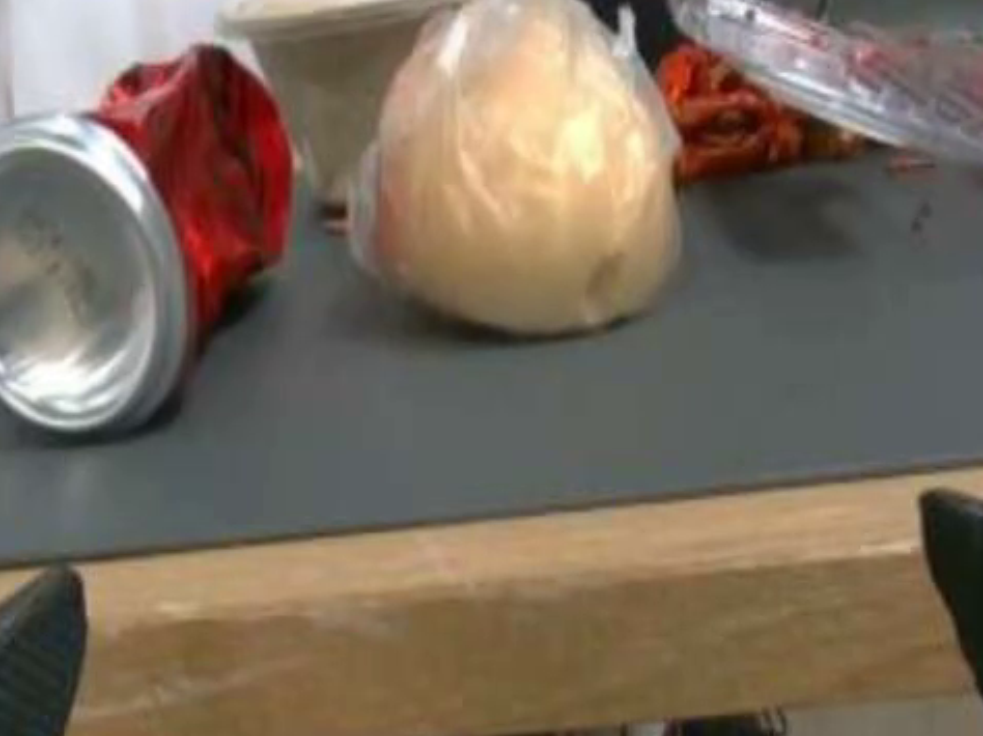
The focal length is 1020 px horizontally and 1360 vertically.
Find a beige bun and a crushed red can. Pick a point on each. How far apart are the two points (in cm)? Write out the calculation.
Beige bun: at (527, 193), depth ≈ 24.0 cm
Crushed red can: at (104, 231), depth ≈ 20.9 cm
Offset in the image plane ≈ 9.2 cm
Depth offset = 24.0 - 20.9 = 3.1 cm
Total distance = √(offset in the image plane² + depth offset²) = √(9.2² + 3.1²) = 9.7 cm
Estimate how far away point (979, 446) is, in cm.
18.0
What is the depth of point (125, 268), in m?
0.211
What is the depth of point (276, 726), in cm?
16.6
